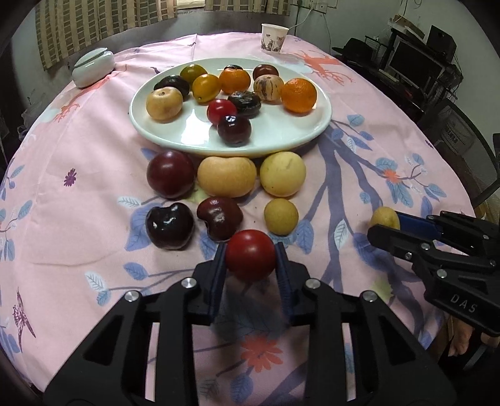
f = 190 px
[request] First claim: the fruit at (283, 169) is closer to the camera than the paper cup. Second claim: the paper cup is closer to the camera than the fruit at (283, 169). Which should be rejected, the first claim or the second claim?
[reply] the second claim
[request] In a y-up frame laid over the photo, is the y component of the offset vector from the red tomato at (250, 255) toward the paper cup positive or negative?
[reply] positive
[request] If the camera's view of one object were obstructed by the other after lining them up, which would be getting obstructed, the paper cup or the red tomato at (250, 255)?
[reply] the paper cup
